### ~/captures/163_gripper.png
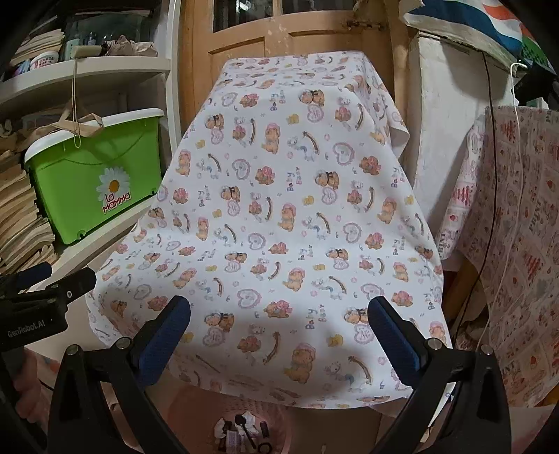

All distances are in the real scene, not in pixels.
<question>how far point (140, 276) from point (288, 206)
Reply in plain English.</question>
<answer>roughly 28.1 centimetres</answer>
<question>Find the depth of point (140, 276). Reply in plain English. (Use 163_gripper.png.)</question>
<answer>It's roughly 30.4 centimetres from the lens.</answer>
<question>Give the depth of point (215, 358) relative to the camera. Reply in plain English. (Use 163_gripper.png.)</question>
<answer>The depth is 19.7 centimetres.</answer>
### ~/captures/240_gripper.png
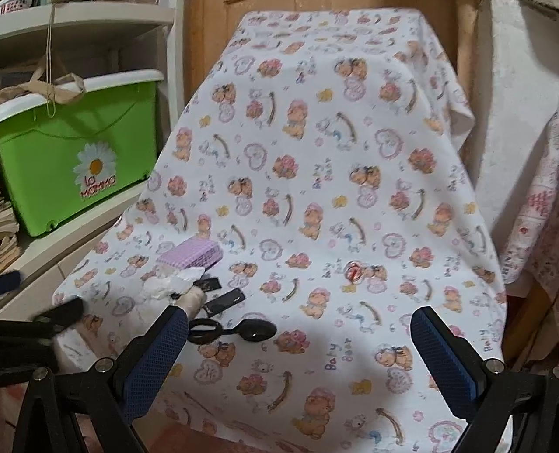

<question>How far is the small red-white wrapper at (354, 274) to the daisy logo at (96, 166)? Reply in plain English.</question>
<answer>Around 55.0 centimetres, point to point.</answer>
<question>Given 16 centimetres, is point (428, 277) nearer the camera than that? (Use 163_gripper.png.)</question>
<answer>No.</answer>
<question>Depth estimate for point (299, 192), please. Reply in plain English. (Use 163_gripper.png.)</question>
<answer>About 34.1 centimetres.</answer>
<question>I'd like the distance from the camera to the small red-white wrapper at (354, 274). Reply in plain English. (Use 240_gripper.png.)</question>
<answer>The small red-white wrapper at (354, 274) sits about 32.9 centimetres away.</answer>
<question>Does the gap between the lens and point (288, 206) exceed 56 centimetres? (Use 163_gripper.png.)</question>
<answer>No.</answer>
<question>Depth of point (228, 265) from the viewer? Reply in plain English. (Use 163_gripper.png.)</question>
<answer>Maybe 33.1 centimetres.</answer>
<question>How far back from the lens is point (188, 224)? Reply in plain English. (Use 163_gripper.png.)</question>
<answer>Looks like 39.6 centimetres.</answer>
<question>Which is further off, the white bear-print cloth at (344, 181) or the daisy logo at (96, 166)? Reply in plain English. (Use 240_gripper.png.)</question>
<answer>the daisy logo</answer>
